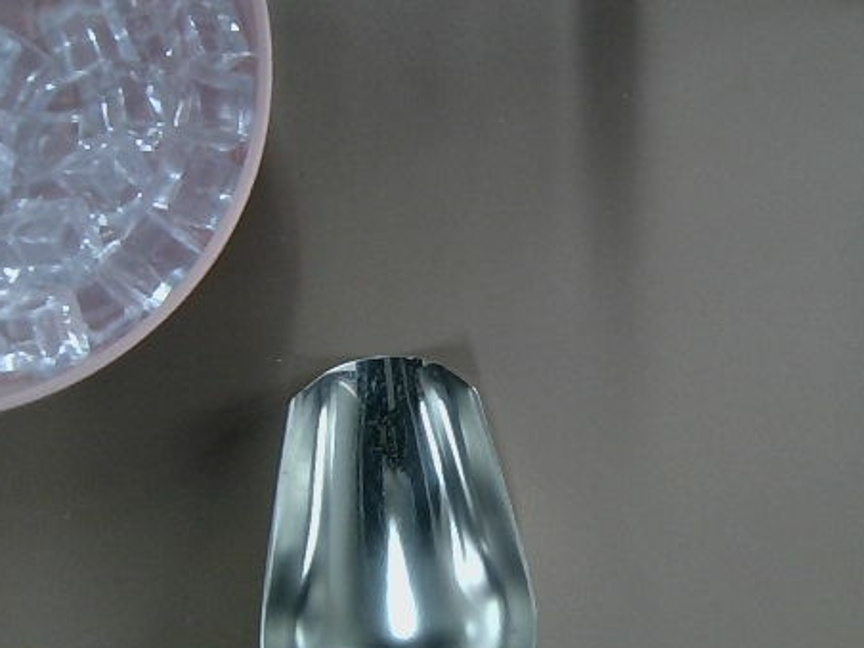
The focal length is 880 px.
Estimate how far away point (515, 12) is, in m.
0.350
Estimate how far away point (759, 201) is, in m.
0.364
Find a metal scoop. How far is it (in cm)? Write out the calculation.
Position in the image: (398, 631)
Edges: (266, 576), (528, 576)
Size in the image = 528 - 266 = 262 px
Real size ≈ 9.4 cm
Distance from the camera = focal length * real size / size in the image = 880 * 9.4 / 262 = 31.6 cm
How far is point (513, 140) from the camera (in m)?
0.352
